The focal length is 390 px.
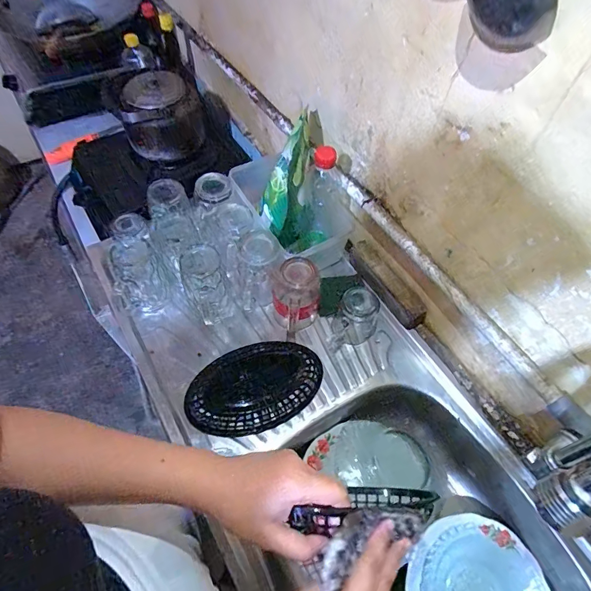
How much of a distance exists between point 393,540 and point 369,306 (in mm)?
356

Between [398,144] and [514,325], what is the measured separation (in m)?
0.300

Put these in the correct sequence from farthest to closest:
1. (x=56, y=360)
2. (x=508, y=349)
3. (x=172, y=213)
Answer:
(x=56, y=360) → (x=172, y=213) → (x=508, y=349)

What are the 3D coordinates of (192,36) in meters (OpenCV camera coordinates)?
(-0.273, -0.686, 1.038)

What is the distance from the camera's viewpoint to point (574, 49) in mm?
334

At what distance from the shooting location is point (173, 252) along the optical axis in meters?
0.634

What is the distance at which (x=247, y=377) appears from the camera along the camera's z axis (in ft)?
1.964

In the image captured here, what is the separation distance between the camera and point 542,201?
421 millimetres

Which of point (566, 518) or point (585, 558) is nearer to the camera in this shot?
point (566, 518)

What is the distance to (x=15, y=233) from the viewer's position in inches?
60.37

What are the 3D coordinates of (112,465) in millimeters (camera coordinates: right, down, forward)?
(-158, 147, 339)

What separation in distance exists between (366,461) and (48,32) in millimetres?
1266

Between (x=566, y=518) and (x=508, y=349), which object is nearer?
(x=566, y=518)

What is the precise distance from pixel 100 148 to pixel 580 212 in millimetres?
999

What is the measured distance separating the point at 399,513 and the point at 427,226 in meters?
0.394

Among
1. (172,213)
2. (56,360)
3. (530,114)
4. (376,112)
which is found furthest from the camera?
(56,360)

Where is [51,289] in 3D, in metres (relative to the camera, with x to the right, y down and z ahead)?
(-0.914, -0.024, 1.466)

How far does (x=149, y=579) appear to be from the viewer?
35.5cm

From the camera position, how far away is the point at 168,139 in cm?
90.6

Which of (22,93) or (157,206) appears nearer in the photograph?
(157,206)

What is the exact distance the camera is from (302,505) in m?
0.329

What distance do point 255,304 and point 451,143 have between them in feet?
1.327

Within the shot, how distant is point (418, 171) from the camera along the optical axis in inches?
22.02
